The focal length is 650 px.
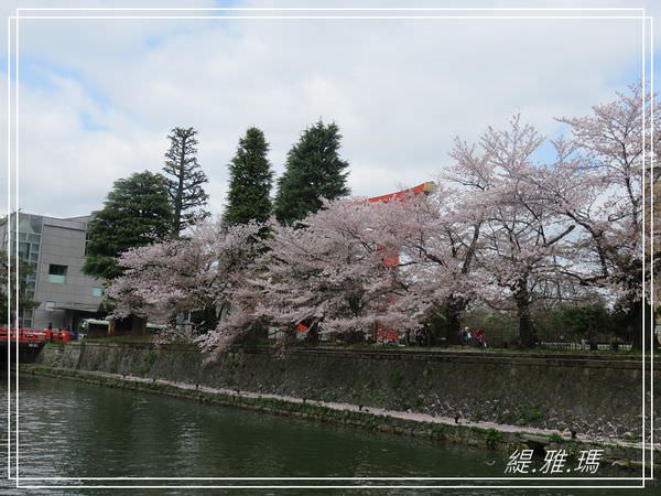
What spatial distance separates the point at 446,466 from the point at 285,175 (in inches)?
922

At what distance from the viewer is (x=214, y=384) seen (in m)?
30.1

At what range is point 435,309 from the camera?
22703 mm

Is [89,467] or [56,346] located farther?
[56,346]

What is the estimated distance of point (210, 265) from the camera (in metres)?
33.3

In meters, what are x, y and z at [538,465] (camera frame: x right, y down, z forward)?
(4.61, 4.83, 14.41)

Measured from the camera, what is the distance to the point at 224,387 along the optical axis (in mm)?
29359

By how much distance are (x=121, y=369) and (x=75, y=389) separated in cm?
598

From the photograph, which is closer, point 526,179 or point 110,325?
point 526,179

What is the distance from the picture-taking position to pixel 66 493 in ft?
34.8

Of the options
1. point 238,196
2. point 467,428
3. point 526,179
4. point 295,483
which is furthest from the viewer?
point 238,196

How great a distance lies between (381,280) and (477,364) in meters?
4.76

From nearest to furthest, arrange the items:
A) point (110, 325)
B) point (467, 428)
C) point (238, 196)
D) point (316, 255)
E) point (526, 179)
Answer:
point (467, 428)
point (526, 179)
point (316, 255)
point (238, 196)
point (110, 325)

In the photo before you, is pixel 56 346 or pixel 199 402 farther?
pixel 56 346

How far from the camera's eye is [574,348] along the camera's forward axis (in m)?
19.8

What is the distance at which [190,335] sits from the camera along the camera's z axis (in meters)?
34.2

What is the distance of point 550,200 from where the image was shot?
19.6 m

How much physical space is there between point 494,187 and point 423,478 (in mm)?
11339

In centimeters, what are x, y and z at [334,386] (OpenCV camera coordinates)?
(14, 517, 2427)

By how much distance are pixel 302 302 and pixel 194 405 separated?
20.4 ft

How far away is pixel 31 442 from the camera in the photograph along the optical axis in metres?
15.3

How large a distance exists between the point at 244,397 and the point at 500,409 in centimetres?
1077

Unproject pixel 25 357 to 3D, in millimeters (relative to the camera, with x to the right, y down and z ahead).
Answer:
(-22348, 8042, 47594)
